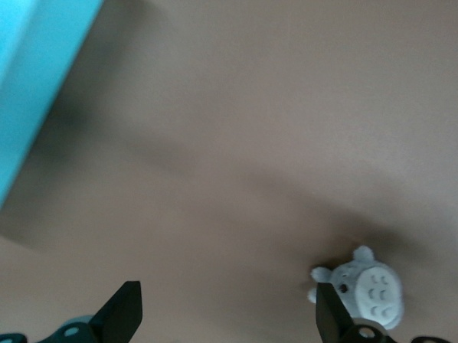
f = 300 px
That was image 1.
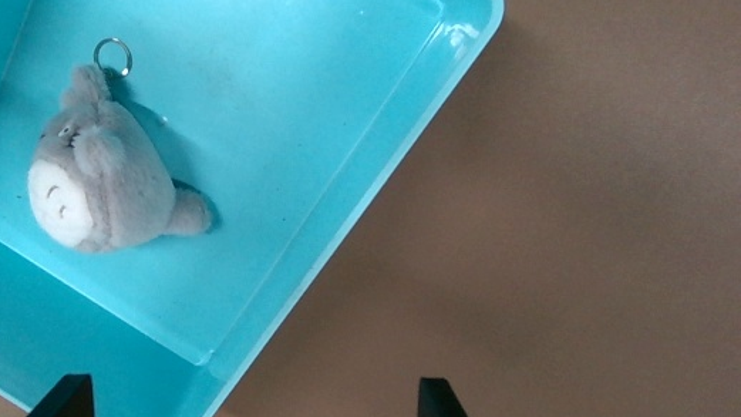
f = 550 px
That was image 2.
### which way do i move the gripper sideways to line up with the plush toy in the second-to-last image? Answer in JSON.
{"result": "right"}

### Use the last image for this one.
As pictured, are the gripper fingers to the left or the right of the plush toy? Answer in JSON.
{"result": "right"}

